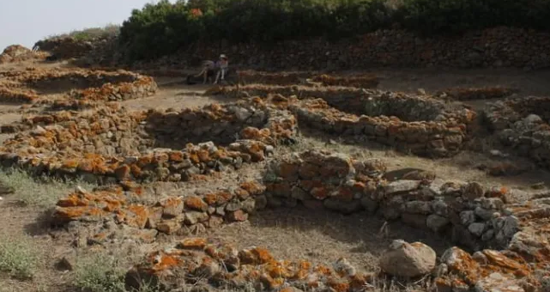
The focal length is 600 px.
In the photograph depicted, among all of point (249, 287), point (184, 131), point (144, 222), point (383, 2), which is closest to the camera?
point (249, 287)

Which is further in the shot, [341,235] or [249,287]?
[341,235]

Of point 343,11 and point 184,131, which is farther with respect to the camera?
point 343,11

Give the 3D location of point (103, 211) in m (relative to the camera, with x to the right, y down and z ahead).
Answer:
(-1.78, 0.68, 6.14)

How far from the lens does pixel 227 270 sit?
4.73 m

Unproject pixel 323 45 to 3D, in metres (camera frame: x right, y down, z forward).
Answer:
(1.76, -3.71, 22.00)

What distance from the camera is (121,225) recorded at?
5966 millimetres

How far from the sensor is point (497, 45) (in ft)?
61.7

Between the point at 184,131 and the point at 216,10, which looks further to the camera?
the point at 216,10

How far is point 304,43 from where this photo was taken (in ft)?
73.8

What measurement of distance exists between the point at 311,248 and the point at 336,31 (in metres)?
16.4

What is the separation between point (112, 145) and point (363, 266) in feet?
20.2

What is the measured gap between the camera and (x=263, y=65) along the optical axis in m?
22.8

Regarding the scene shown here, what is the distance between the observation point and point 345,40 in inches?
850

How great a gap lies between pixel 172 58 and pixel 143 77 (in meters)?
7.55

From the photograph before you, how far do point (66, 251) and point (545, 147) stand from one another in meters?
7.49

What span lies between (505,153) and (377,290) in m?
6.63

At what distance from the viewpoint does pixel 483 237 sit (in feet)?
19.8

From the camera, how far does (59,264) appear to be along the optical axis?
5.03 metres

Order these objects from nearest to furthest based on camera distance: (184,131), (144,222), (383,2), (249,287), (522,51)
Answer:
(249,287)
(144,222)
(184,131)
(522,51)
(383,2)

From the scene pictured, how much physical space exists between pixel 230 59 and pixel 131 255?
752 inches

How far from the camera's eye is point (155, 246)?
19.0ft

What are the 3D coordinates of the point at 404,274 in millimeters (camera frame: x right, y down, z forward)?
(992, 983, 4591)
